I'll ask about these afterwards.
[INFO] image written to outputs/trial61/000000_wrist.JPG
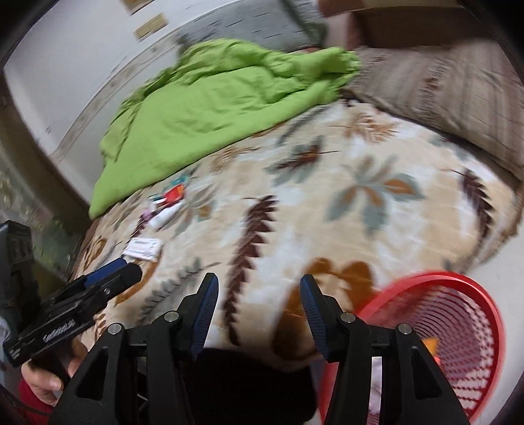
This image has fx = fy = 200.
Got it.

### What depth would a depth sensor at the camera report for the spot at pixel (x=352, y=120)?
39.6 cm

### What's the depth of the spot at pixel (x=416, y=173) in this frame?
23.1 cm

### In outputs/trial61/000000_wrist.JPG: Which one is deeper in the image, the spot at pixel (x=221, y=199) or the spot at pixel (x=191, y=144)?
the spot at pixel (x=191, y=144)

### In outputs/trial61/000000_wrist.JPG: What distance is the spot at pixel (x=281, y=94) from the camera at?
55.5 cm

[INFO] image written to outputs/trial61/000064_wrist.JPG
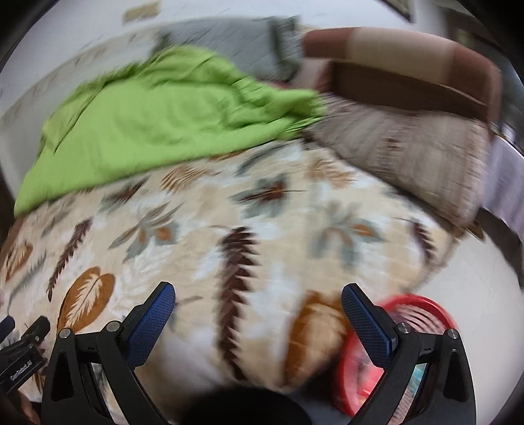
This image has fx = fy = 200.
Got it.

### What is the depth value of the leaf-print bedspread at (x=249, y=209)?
37.4 cm

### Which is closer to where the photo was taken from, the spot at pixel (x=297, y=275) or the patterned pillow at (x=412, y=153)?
the spot at pixel (x=297, y=275)

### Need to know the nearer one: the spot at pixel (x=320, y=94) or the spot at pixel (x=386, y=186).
the spot at pixel (x=386, y=186)

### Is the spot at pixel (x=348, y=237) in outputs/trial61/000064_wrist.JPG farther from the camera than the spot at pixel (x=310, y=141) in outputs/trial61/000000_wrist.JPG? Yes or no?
no

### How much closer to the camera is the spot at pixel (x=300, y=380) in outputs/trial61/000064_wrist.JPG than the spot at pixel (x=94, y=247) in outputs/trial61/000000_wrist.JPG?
37.2 cm

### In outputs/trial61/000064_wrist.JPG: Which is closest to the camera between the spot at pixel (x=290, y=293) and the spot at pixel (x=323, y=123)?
the spot at pixel (x=290, y=293)

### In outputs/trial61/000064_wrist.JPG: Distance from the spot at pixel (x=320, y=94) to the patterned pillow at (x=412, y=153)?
56.7 cm

